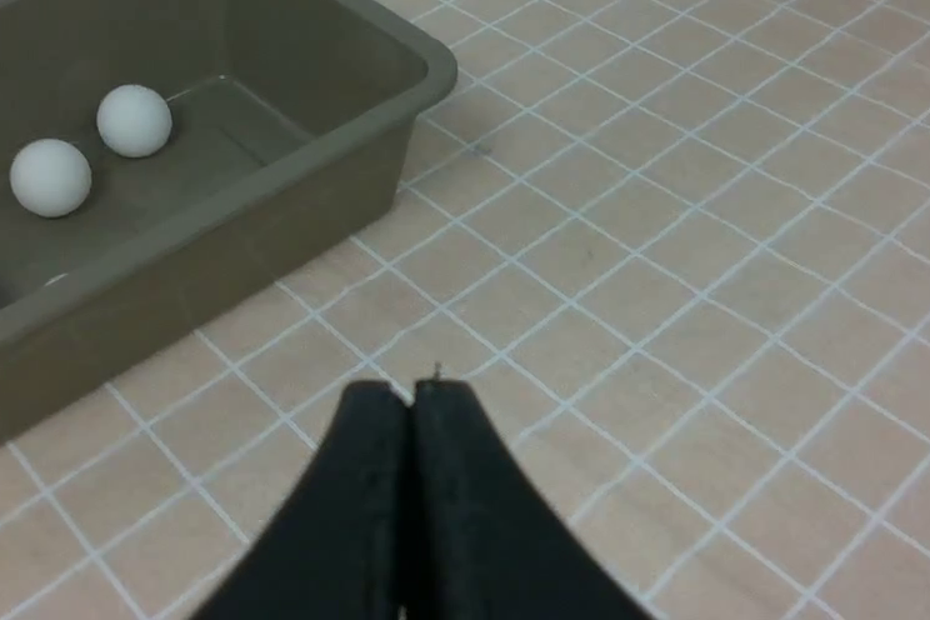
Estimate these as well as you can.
Teleop here, how wide is the white table tennis ball at (48, 165) so I can set the jaws? Round it. Answer: 4 cm
